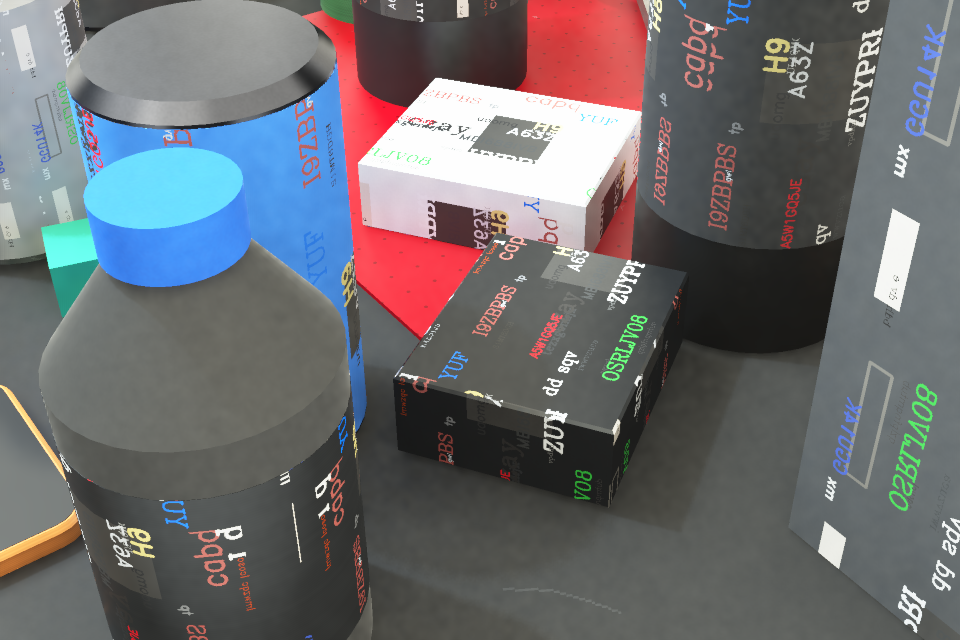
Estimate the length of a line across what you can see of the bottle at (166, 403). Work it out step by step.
Physical span ≈ 6.1 cm
Edges: (48, 415), (350, 385)
Apparent span = √((350 - 48)² + (415 - 385)²) = 303 px
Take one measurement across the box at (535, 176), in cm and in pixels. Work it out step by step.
Physical span ≈ 9.6 cm
Edges: (371, 149), (626, 191)
Apparent span = √((626 - 371)² + (191 - 149)²) = 258 px
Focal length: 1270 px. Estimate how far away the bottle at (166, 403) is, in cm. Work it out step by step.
Distance from the camera = focal length · physical span / apparent span = 1270 · 6.1 / 303 = 25.6 cm
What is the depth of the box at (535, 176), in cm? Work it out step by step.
Distance from the camera = focal length · physical span / apparent span = 1270 · 9.6 / 258 = 47.3 cm
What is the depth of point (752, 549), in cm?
34.0
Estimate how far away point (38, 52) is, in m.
0.411
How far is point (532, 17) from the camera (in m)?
0.613
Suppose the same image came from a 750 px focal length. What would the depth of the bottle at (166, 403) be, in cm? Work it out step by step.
Distance from the camera = focal length · physical span / apparent span = 750 · 6.1 / 303 = 15.1 cm
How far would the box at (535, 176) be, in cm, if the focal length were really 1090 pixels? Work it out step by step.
Distance from the camera = focal length · physical span / apparent span = 1090 · 9.6 / 258 = 40.6 cm
